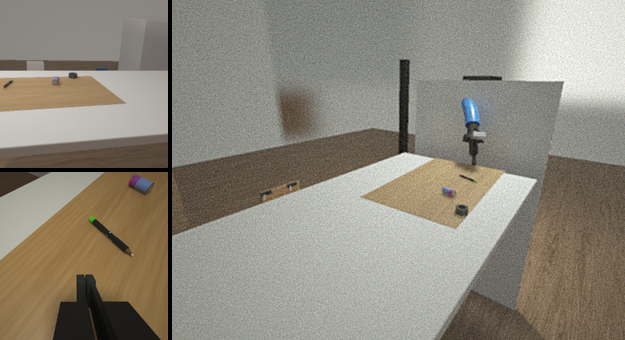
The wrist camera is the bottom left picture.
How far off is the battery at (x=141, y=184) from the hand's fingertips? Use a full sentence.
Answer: The gap from the gripper tips to the battery at (x=141, y=184) is around 298 mm.
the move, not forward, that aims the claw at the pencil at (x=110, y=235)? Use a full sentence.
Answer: To center the pencil at (x=110, y=235) on the tool axis, the gripper moves 50 mm right and 50 mm up.
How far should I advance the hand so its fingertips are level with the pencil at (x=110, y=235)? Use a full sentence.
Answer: The axial distance from the jaws to the pencil at (x=110, y=235) is 88 mm.
